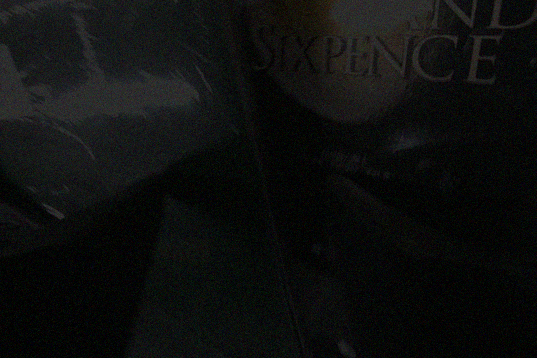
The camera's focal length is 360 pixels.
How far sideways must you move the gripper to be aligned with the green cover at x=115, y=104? left by 5.2 centimetres
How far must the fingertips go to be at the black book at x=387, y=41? about 7.9 centimetres
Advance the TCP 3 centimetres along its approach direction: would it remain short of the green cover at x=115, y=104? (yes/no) no
